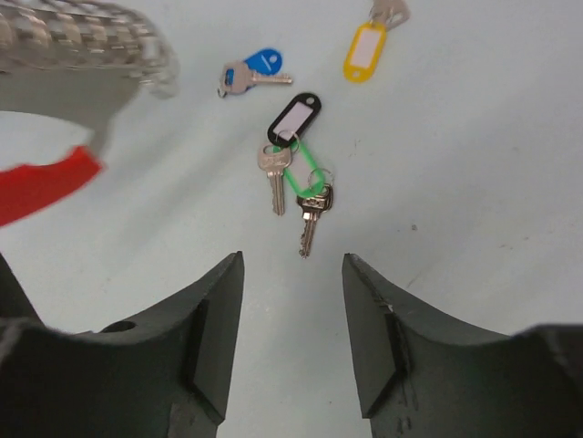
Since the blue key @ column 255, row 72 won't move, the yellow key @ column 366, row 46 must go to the left in the image to meet it.
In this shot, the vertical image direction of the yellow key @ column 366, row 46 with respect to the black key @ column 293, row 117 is up.
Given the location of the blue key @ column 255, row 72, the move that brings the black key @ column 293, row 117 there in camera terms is 2.8 cm left, 3.6 cm up and 1.0 cm forward.
